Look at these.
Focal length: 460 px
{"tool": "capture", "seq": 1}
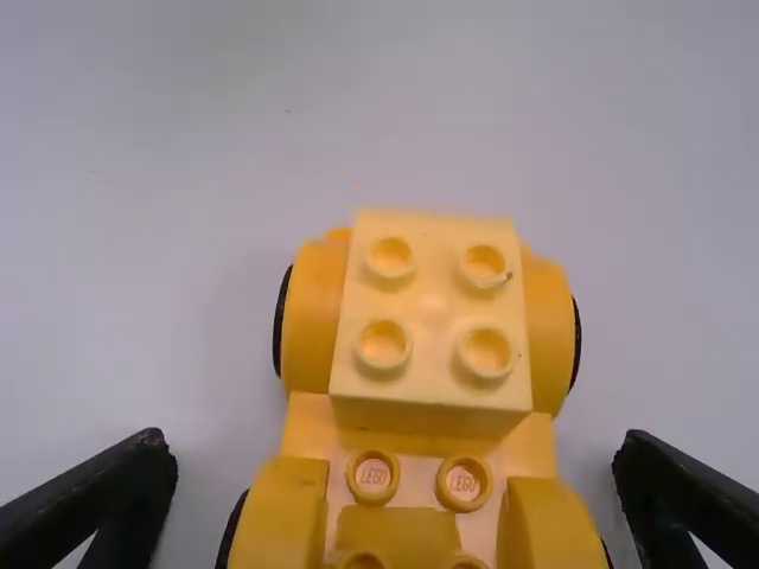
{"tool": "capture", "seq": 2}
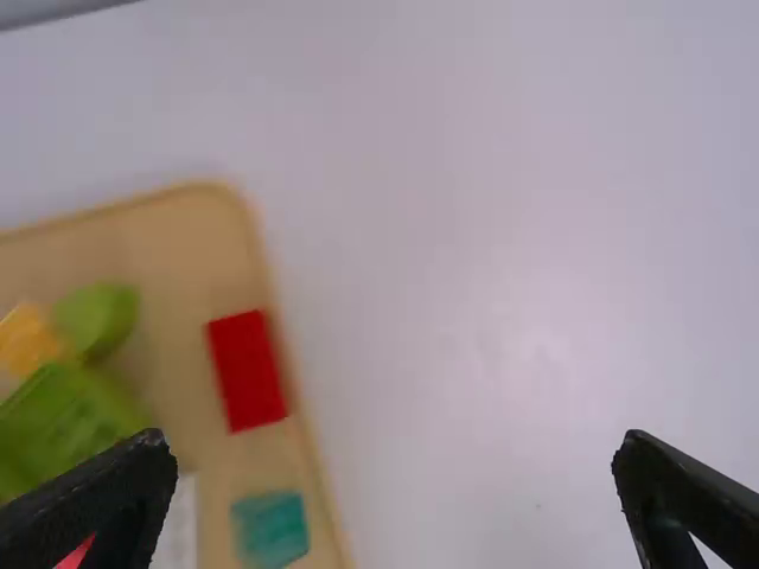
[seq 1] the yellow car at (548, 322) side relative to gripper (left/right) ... Right.
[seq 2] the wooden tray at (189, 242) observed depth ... 283 millimetres.
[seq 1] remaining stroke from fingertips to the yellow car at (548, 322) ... 6 millimetres.
